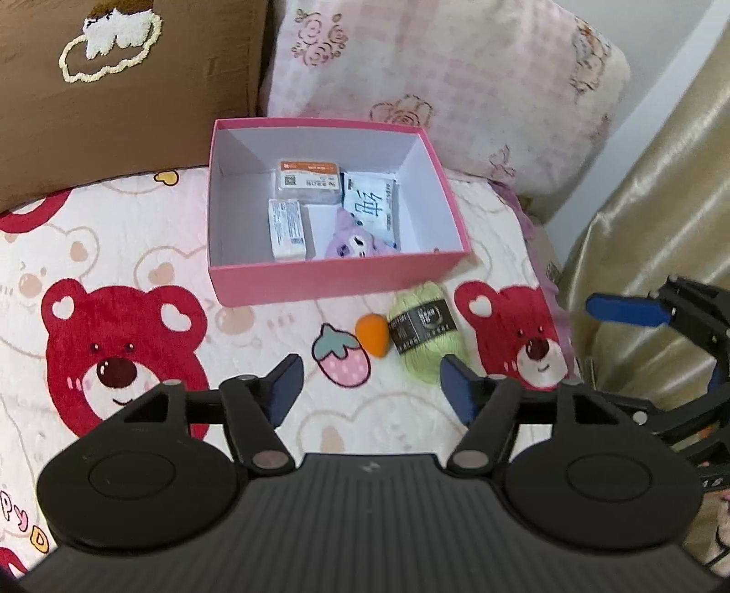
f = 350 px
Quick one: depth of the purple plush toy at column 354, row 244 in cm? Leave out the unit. 42.9
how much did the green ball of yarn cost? can't tell from the photo
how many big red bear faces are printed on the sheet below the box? two
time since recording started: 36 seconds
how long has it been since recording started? it's been 36 seconds since recording started.
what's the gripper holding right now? nothing, it's empty
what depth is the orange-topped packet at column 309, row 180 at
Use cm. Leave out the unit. 44.7
